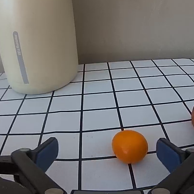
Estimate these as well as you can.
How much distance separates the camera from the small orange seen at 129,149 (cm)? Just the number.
15.2
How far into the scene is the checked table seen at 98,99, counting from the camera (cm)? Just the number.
25.9
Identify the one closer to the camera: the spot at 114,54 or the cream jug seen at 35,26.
cream jug seen at 35,26
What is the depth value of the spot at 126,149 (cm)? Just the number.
15.2
